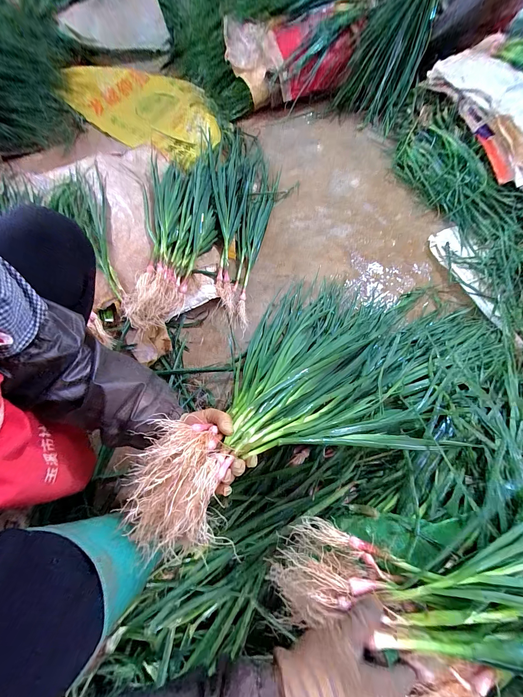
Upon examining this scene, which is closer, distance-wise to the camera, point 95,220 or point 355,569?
point 355,569

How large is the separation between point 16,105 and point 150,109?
44.5cm

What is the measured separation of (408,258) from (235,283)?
521 millimetres

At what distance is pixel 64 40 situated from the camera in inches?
42.14

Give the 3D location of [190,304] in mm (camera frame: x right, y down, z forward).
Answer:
(-183, -114, 687)

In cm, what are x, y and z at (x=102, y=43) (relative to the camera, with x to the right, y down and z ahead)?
(-66.5, -127.0, 111.3)

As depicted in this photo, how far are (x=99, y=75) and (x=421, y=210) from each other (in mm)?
1325

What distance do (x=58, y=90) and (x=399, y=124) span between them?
1254 mm

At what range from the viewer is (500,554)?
29.8 cm

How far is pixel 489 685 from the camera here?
0.924 ft

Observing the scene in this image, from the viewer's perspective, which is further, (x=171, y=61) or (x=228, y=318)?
(x=171, y=61)

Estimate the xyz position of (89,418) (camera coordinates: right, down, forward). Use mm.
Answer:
(-236, 96, 366)

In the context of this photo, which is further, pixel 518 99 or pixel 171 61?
pixel 171 61

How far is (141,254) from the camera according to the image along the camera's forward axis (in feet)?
2.32

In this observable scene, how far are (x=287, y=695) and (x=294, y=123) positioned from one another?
1341 mm

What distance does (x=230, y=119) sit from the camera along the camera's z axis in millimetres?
964

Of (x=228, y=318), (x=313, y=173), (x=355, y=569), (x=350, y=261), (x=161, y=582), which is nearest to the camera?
(x=355, y=569)

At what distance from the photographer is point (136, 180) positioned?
85.3cm

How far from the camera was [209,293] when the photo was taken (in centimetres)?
69.6

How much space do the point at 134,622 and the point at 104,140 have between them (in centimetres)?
141.8

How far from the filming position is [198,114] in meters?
0.99

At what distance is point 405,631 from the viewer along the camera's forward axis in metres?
0.28

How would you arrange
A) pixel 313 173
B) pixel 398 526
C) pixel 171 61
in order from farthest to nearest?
pixel 171 61
pixel 313 173
pixel 398 526
